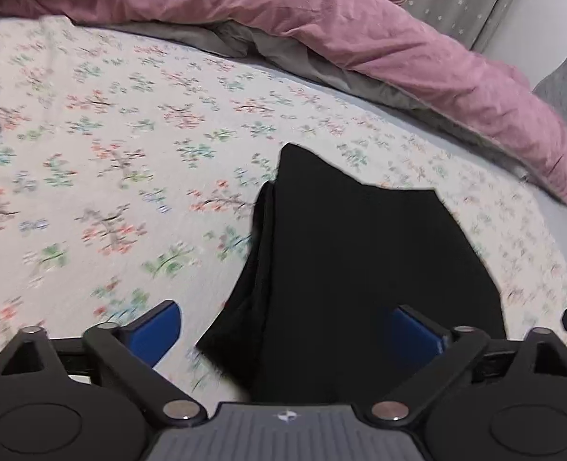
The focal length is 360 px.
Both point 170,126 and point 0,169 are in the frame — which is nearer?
point 0,169

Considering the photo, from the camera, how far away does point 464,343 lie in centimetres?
8.6

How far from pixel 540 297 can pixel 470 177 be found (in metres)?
0.254

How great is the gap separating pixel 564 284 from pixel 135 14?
851 millimetres

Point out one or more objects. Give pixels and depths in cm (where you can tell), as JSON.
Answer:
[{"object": "black pants", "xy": [358, 261]}, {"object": "floral bedspread", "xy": [107, 166], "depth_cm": 27.6}]

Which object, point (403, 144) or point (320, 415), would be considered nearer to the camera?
point (320, 415)

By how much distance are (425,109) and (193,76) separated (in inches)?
17.47

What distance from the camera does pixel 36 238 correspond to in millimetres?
204

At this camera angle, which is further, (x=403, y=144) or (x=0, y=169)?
(x=403, y=144)

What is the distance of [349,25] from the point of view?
0.538 meters

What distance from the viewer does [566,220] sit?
666mm

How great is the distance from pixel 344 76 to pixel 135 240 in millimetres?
488

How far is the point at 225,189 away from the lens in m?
0.308

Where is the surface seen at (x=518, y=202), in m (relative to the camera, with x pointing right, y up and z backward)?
(0.454, 0.053, -0.579)

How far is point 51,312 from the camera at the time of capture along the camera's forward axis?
17.7cm

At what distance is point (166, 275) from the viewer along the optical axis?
227mm

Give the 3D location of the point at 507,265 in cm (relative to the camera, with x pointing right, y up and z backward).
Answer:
(30.2, -4.8, -41.0)

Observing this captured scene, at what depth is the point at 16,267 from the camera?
18.4 centimetres
